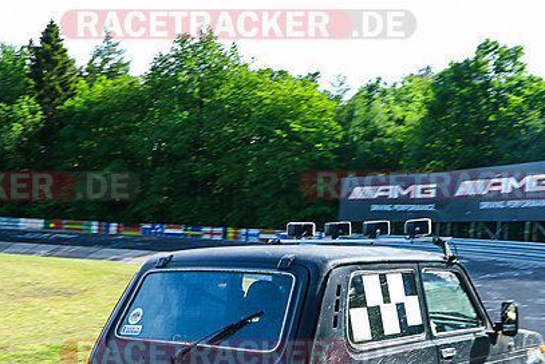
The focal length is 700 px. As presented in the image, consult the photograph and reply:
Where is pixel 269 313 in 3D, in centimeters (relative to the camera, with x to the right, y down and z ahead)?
(-2, 80, 423)

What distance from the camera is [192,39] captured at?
64080 mm

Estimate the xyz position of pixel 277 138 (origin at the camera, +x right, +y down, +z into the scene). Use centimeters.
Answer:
(40, -364, 5981)

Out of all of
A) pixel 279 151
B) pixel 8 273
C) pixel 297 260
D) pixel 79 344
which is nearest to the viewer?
pixel 297 260

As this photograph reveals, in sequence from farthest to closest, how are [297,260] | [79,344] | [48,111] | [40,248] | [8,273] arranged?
1. [48,111]
2. [40,248]
3. [8,273]
4. [79,344]
5. [297,260]

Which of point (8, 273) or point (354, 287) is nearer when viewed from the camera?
point (354, 287)

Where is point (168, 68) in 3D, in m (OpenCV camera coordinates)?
(-9.58, -10.31, 64.47)

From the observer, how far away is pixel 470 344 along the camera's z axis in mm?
5325

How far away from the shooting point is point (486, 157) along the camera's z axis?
5699 centimetres

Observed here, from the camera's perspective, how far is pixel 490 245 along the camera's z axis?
3474 cm

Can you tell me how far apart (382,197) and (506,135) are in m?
19.3

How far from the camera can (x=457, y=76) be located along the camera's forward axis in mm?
59483

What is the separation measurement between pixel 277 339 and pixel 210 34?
6199cm

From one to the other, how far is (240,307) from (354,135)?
57.4m

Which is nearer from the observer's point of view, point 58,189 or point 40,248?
point 40,248

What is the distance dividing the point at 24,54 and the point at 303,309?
75844 mm

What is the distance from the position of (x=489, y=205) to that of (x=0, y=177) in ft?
158

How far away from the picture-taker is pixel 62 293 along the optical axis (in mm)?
19370

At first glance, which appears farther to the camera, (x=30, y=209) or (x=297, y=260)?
(x=30, y=209)

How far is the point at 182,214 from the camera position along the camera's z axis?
61.9 metres

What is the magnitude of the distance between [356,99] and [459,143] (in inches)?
422

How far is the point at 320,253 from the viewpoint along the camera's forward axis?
449cm

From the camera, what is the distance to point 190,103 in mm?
63147
